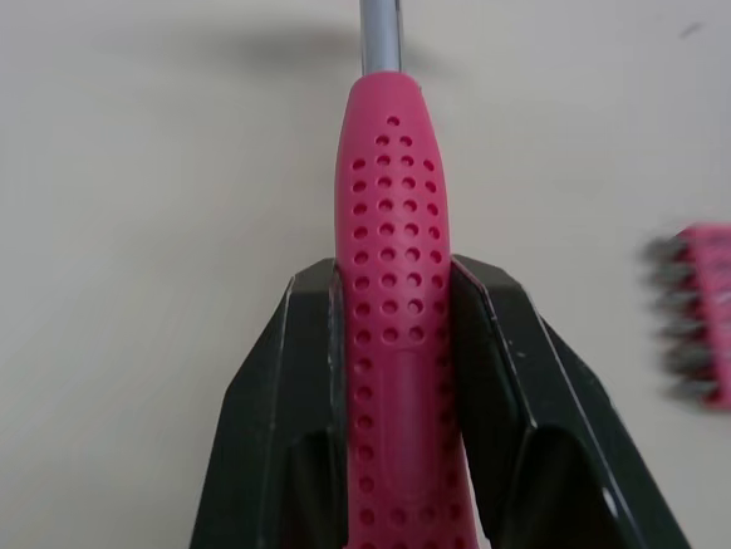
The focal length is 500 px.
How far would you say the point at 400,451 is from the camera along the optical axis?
75mm

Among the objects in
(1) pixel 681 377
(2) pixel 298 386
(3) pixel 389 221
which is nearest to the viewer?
(2) pixel 298 386

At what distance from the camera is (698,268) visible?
0.469 ft

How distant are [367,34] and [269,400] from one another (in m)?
0.09

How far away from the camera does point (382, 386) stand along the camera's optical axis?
0.08 meters

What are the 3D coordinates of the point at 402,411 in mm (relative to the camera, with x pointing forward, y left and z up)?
(76, -6, -21)

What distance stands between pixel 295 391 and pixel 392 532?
0.097 ft

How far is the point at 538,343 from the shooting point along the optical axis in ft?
0.21

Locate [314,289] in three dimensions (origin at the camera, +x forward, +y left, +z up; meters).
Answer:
(0.075, 0.008, -0.002)

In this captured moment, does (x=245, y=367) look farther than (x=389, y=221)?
No

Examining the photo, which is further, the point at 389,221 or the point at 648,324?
the point at 648,324

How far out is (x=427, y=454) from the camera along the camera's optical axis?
0.07m

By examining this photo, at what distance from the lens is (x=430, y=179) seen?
0.306ft

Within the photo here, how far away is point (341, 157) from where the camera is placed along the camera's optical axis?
9.8cm

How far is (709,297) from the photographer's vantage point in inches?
5.48

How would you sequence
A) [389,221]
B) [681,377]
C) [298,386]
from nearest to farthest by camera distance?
1. [298,386]
2. [389,221]
3. [681,377]

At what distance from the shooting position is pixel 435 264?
0.09 m

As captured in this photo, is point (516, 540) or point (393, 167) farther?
point (393, 167)

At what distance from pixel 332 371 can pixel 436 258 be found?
1.33 inches

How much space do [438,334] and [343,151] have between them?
0.139ft

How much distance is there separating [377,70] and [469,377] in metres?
0.07

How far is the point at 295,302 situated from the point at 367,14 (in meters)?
0.07

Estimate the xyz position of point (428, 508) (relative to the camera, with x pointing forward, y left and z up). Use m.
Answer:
(0.074, -0.009, -0.035)
